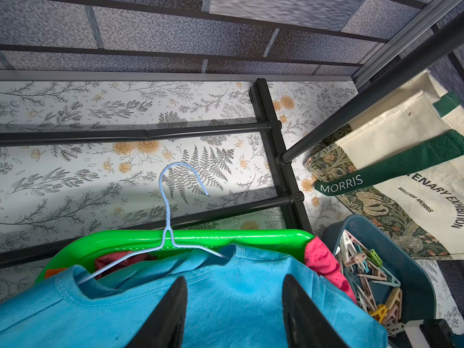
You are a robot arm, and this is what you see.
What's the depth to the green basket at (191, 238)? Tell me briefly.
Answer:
24.9 centimeters from the camera.
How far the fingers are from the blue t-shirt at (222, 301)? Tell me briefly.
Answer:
Close to 18.4 centimeters.
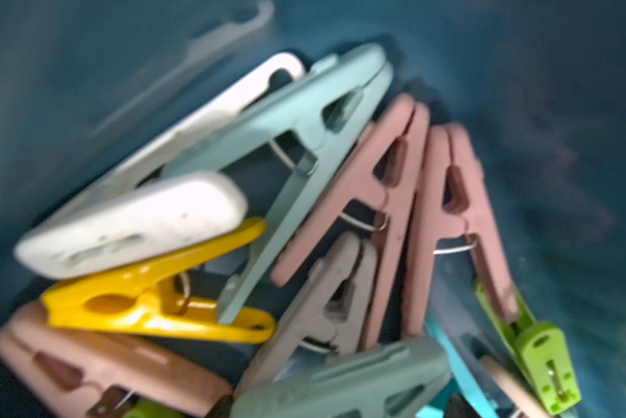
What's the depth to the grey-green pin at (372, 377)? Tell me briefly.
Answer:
8.5 centimeters from the camera.
